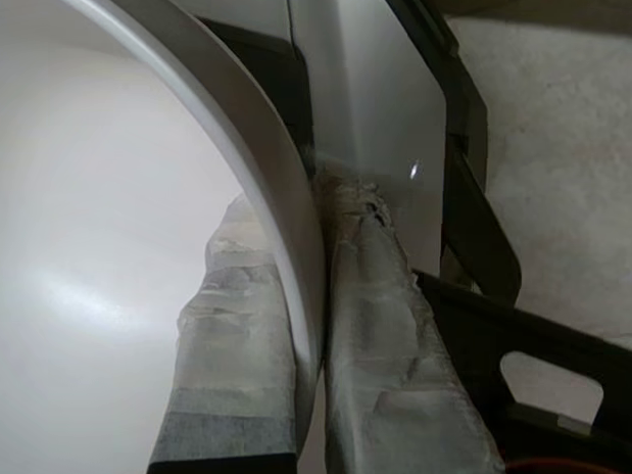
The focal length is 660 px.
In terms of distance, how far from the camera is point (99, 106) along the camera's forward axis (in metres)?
0.118

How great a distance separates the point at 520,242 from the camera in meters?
0.684

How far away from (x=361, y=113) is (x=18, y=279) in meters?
0.331

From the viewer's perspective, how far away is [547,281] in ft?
2.260

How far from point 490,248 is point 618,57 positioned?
0.790 ft

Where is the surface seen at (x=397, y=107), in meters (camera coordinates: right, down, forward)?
(0.052, -0.083, 0.432)

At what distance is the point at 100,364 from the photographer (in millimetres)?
135

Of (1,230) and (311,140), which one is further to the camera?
(311,140)

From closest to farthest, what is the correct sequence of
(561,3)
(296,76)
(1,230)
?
(1,230) < (296,76) < (561,3)

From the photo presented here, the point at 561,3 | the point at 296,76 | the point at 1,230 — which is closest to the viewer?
the point at 1,230

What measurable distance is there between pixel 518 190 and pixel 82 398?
1.929 ft

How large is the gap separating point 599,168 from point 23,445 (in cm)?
59.8

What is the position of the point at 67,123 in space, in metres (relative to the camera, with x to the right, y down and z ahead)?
(-0.047, -0.022, 0.121)

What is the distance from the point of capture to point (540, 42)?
0.603m

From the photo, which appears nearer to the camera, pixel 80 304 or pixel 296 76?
pixel 80 304

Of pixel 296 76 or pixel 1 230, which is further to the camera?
pixel 296 76

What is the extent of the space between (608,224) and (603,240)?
0.017 meters

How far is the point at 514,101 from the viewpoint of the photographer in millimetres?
631

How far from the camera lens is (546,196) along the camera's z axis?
65.4 centimetres

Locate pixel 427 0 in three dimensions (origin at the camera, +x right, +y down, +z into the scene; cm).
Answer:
(7.2, -15.5, 43.8)

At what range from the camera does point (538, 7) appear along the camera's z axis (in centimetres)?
59.2

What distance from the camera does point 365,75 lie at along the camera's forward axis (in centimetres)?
42.5
